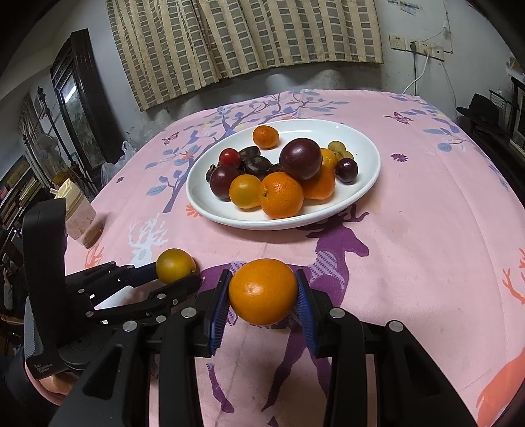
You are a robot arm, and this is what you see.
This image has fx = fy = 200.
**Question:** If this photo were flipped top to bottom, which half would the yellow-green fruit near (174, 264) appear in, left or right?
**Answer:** Left.

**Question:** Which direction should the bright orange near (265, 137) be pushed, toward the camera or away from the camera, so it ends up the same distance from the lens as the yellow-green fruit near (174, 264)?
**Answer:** Toward the camera.

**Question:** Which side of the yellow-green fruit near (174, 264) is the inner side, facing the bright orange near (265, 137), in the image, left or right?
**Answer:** Right.

